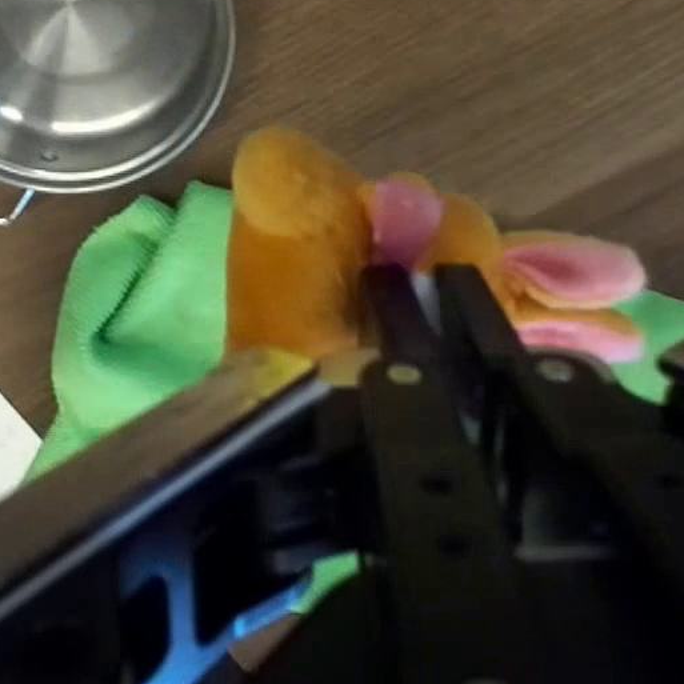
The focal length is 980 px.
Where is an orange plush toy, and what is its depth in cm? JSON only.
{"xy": [326, 223], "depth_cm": 17.1}
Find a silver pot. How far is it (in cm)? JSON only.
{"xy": [52, 7], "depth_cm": 29.9}
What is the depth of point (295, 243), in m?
0.17
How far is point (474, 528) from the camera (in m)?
0.09
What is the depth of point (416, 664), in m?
0.07
